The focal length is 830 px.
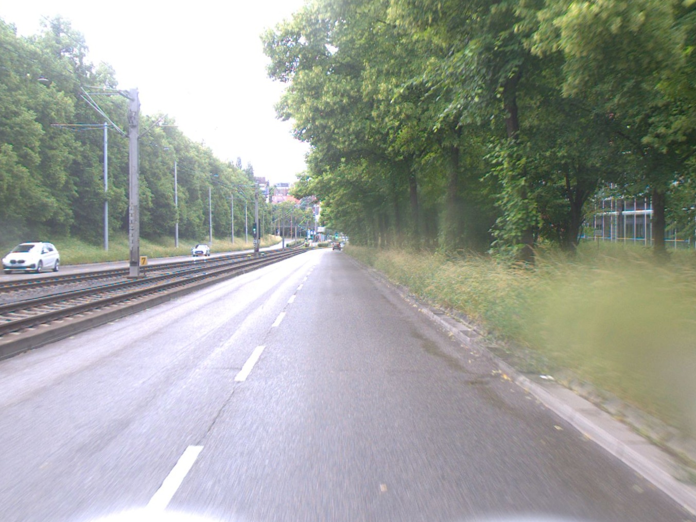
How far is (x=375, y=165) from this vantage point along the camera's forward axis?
38.6 metres

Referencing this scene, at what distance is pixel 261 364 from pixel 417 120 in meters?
14.1

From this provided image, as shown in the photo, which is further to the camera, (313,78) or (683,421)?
(313,78)

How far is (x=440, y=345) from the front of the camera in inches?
498

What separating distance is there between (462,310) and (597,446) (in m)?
9.82

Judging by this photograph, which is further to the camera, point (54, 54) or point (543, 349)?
point (54, 54)

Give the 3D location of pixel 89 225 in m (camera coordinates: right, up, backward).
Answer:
(-22.36, 2.93, -72.10)

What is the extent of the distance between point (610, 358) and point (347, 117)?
17422 mm

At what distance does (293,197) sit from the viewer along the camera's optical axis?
5327 centimetres

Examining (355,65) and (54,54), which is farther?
(54,54)

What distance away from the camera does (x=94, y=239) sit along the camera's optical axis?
72.2m

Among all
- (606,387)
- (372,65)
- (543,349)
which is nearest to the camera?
(606,387)

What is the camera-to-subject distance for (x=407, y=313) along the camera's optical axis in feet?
60.5

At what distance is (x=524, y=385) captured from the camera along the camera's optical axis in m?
9.09

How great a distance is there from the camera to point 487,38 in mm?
13766

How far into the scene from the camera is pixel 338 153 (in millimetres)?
36247

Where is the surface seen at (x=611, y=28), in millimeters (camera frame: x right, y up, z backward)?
(3578, 3007, -11170)

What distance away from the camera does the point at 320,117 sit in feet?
79.2

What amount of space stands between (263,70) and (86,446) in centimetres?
2102

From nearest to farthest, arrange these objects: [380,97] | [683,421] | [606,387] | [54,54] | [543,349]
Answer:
[683,421] → [606,387] → [543,349] → [380,97] → [54,54]

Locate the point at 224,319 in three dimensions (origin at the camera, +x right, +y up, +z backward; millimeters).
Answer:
(-2413, -1096, -16332)

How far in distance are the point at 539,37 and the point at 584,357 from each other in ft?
19.9

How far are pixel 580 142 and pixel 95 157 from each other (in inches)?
2167
